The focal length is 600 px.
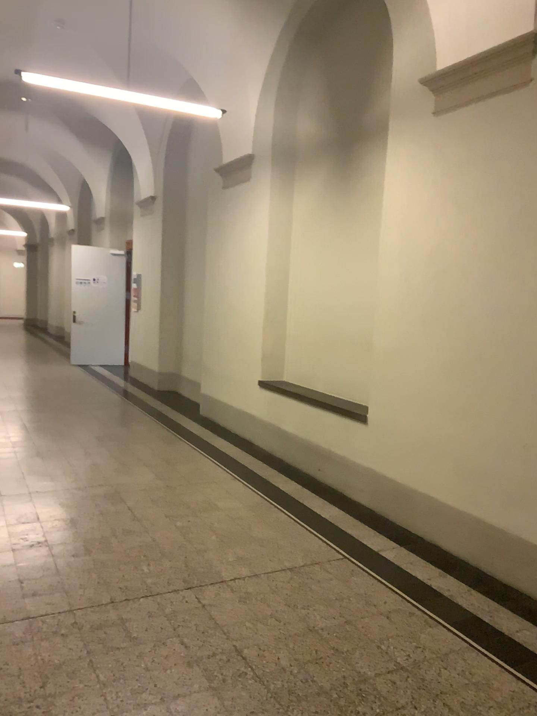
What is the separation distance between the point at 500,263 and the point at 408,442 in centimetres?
142

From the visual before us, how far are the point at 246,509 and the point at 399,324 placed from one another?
5.70 feet

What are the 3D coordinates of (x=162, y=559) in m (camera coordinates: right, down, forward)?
(-0.61, 1.21, 3.45)

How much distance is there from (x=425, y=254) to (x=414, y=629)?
7.67ft

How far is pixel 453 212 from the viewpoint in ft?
12.5

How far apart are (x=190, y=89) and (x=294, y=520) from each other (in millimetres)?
3479

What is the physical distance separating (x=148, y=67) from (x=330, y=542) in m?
3.75

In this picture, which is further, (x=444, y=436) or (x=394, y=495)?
(x=394, y=495)

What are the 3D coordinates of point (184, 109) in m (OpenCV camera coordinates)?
(-0.64, -1.87, 4.63)

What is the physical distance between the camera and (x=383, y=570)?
3461 millimetres

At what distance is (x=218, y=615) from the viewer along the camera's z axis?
2.89m

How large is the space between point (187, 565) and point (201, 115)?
3.33 meters

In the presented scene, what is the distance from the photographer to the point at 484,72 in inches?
140

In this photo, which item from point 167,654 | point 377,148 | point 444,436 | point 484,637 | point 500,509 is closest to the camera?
point 167,654

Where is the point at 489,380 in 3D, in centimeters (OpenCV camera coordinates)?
(131, 18, 354)

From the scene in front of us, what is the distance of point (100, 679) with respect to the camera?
239 centimetres

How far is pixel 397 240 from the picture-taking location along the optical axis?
4297 mm

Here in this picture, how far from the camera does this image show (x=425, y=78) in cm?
395

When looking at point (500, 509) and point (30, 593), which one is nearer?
point (30, 593)

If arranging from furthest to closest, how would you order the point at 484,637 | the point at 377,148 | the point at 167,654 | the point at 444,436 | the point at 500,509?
the point at 377,148 → the point at 444,436 → the point at 500,509 → the point at 484,637 → the point at 167,654

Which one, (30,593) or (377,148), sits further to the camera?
(377,148)

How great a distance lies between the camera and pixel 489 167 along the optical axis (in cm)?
353

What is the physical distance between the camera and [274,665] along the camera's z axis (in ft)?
8.27
